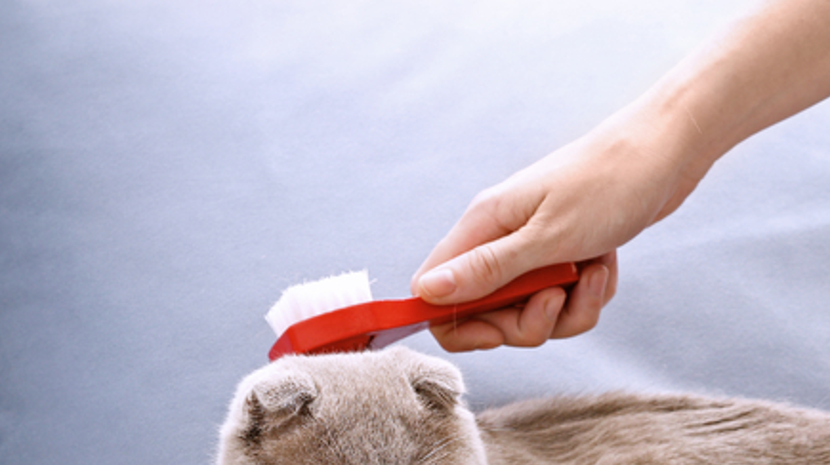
Input: Please work out how wide the pet grooming brush at <386, 317> is. Answer in inches. Format: JSON
Output: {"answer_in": 1.4}
Input: Find the distance between the sofa cushion at <365, 164> and the camera. Answer in inches. Format: JSON
Output: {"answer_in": 35.9}
Input: In three-dimensional space, how far apart are the pet grooming brush at <386, 317> and the sofa cushion at <365, 164> in inches? Format: JSON
Output: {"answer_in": 4.5}
